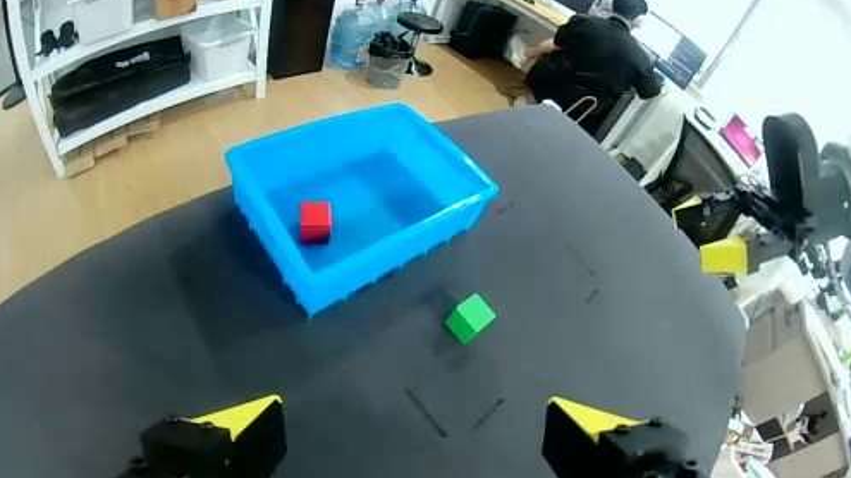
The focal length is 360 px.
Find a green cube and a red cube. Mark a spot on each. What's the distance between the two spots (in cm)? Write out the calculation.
Green cube: pixel (471, 315), depth ≈ 32.0 cm
Red cube: pixel (315, 224), depth ≈ 32.2 cm
Gap in the image plane ≈ 16.5 cm
Depth gap = 32.2 - 32.0 = 0.2 cm
Straight-line distance = √(gap in the image plane² + depth gap²) = √(16.5² + 0.2²) = 16.5 cm
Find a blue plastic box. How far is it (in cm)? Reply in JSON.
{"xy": [403, 189], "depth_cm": 42.2}
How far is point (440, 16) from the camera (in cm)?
226.6
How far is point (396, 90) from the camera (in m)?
1.933
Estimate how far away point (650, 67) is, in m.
1.418
